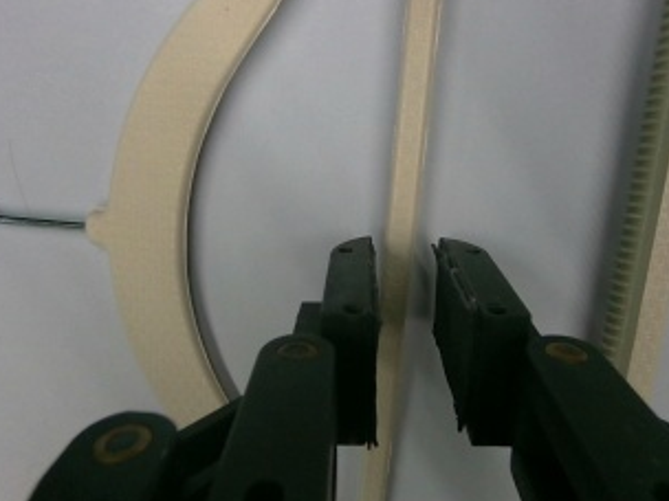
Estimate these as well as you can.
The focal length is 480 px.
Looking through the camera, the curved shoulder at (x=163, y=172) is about 116 mm away.
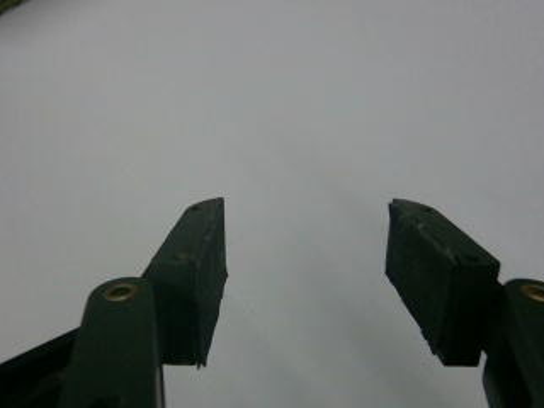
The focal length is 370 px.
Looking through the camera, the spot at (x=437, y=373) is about 174 mm away.
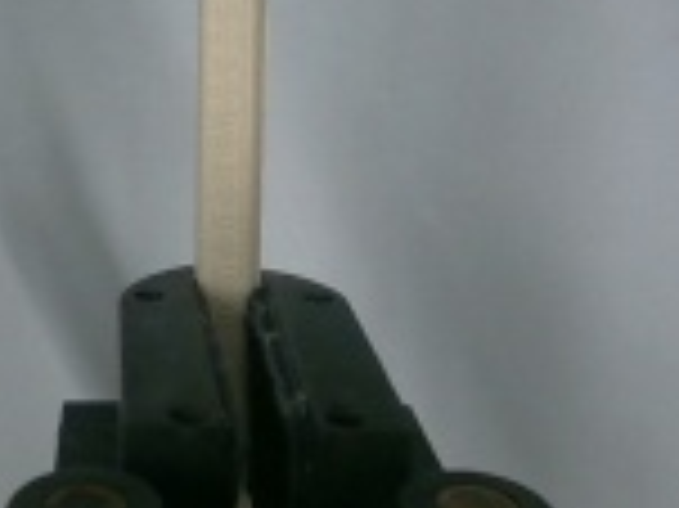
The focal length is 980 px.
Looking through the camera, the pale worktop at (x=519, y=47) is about 168 mm away.
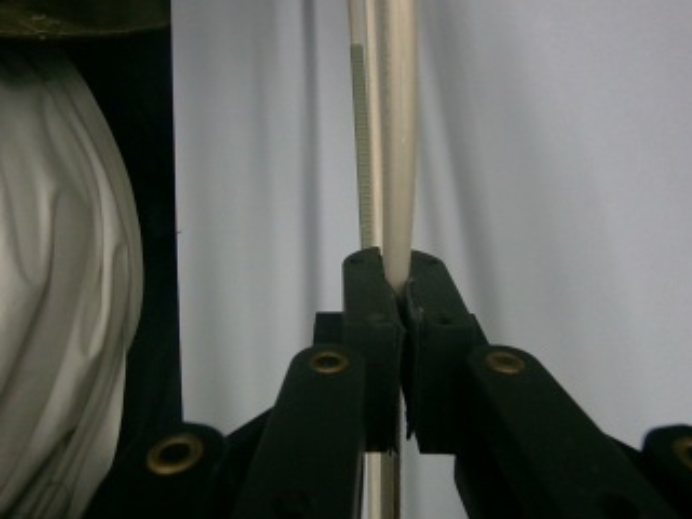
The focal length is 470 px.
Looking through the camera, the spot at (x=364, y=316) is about 83 mm away.
